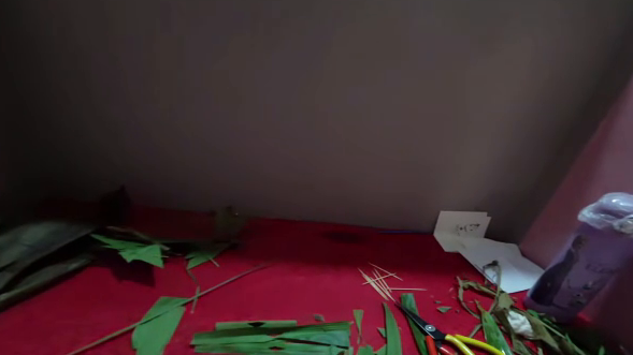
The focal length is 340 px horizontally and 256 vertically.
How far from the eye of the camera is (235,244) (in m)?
0.49

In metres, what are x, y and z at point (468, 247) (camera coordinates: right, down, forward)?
(0.265, 0.162, 0.538)

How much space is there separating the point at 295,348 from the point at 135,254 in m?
0.24

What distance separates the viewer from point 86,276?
40.9 cm

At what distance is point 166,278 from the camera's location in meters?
0.41

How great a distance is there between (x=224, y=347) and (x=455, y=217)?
0.47 meters

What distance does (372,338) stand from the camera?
12.52 inches

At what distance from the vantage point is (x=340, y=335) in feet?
1.04

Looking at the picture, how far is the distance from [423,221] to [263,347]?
0.41 metres

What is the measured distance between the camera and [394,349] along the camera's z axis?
11.88 inches

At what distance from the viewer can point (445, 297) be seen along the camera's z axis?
40.1 centimetres

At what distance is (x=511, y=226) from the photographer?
1.892ft

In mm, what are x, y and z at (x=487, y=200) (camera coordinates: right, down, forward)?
(318, 56, 584)

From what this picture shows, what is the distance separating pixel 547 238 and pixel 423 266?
23.8 cm

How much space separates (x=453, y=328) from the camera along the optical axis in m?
0.34

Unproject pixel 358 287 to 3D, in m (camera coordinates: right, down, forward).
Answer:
(0.055, 0.191, 0.415)
